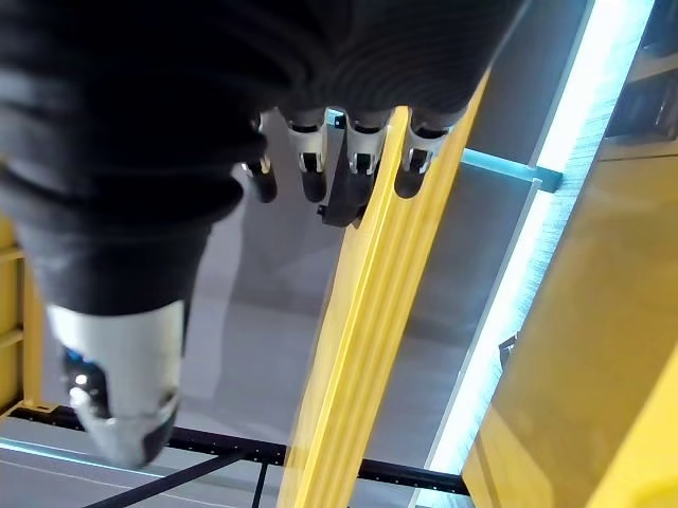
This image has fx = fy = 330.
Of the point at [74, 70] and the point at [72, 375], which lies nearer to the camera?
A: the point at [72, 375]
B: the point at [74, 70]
B: the point at [74, 70]
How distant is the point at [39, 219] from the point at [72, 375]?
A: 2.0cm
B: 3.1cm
B: 3.1cm
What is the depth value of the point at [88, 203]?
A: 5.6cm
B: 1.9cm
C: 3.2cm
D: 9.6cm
A: 5.6cm
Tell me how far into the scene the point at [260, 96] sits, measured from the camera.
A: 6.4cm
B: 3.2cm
A: 6.4cm
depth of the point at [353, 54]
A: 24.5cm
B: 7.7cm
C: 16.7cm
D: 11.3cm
B: 7.7cm
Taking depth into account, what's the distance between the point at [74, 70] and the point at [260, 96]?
2.9cm
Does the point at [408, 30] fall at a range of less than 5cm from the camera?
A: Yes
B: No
B: No
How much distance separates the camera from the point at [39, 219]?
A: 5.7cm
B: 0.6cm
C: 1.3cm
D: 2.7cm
A: 5.7cm
